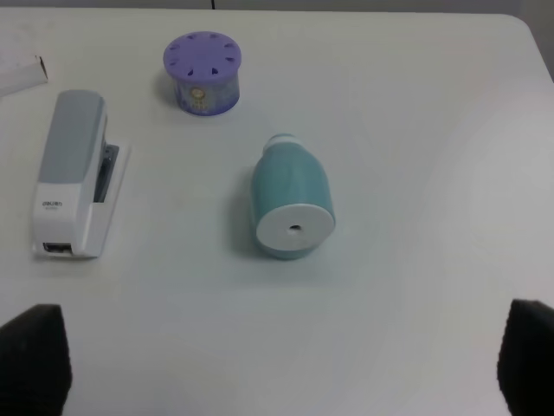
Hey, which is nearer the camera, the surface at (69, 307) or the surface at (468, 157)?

the surface at (69, 307)

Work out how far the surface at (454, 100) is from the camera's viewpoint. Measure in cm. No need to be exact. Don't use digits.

fifty-seven centimetres

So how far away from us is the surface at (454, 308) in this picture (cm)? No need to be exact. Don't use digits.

forty-one centimetres

